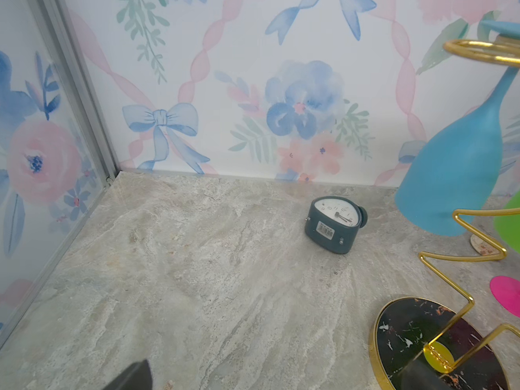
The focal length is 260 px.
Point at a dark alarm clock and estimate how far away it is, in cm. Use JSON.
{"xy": [335, 219], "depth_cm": 41.9}
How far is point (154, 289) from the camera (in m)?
0.37
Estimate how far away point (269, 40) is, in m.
0.44
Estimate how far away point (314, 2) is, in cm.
41.0
